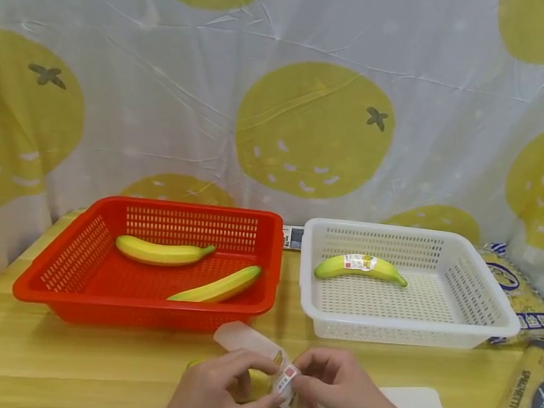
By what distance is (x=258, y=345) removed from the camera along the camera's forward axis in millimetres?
503

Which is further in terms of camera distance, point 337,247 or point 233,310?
point 337,247

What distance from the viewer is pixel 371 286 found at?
2.343 ft

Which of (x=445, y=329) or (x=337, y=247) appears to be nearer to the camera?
(x=445, y=329)

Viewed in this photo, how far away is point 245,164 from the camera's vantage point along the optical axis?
2.511ft

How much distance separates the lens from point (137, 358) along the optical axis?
565mm

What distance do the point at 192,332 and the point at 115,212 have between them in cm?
30.7

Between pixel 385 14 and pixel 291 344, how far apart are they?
630 mm

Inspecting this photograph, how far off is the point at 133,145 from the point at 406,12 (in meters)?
0.592

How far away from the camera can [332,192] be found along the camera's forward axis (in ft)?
2.663

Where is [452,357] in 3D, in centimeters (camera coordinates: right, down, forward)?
(29.3, 27.7, 57.4)

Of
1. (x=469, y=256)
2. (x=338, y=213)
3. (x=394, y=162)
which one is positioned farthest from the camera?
(x=338, y=213)

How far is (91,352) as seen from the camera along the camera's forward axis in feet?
1.879

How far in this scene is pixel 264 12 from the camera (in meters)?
0.589

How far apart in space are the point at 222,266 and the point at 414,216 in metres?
0.448

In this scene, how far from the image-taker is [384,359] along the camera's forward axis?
60.1 centimetres

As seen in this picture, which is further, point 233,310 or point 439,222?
point 439,222

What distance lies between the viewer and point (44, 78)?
26.52 inches

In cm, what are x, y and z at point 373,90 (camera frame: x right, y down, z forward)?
(19.4, -24.3, 65.9)

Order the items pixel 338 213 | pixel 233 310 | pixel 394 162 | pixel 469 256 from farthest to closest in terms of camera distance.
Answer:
pixel 338 213 > pixel 394 162 > pixel 469 256 > pixel 233 310

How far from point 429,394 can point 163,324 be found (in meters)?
0.409

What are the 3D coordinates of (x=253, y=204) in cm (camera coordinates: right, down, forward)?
(-4.0, -0.1, 83.7)

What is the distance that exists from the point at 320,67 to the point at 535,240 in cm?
61.0
